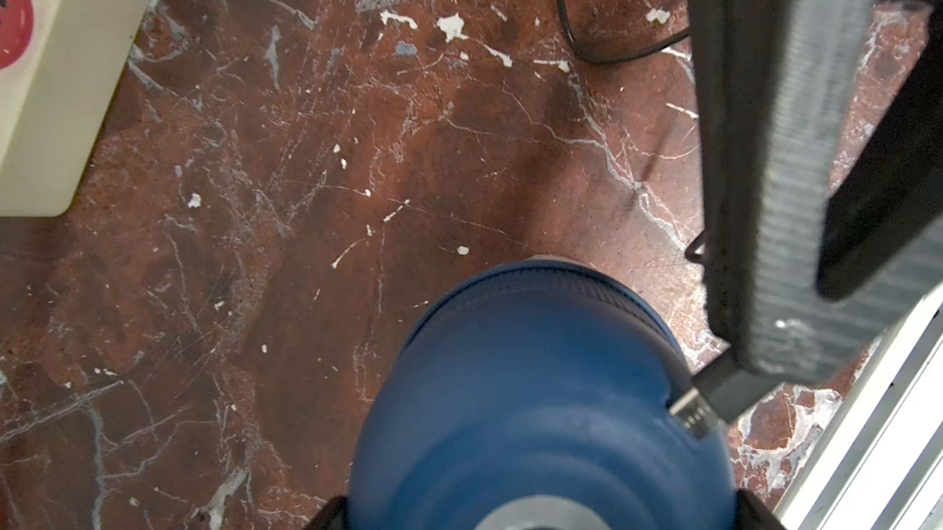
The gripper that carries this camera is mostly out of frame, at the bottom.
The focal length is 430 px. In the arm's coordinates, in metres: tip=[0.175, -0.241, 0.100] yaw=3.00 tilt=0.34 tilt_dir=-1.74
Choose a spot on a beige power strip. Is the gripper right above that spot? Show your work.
Beige power strip: pixel (27, 110)
Where the gripper would land: (535, 517)
Gap right in the picture ≈ -0.177 m
Gap up in the picture ≈ 0.097 m
Picture right, in the arm's axes = (cos(yaw), sin(yaw)) = (cos(3.00), sin(3.00)) = (-0.990, 0.141)
Picture up, in the arm's axes = (-sin(yaw), cos(yaw)) = (-0.141, -0.990)
Move = gap right × picture right + gap up × picture up = -0.177 × (-0.990, 0.141) + 0.097 × (-0.141, -0.990) = (0.162, -0.121) m
New position = tip + move = (0.175, -0.241) + (0.162, -0.121) = (0.337, -0.362) m
Distance to move = √(0.162² + (-0.121)²) = 0.202 m
Lined up (within 0.02 m)? 0.202 ≥ 0.02, so no
